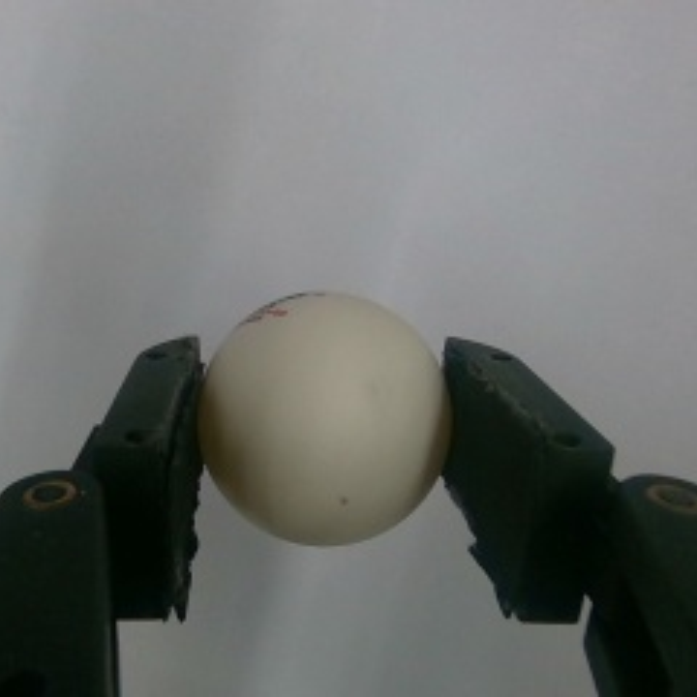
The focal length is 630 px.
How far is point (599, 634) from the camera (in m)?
0.066
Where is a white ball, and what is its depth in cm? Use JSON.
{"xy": [323, 410], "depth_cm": 7.9}
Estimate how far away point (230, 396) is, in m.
0.085
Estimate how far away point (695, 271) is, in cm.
16.9
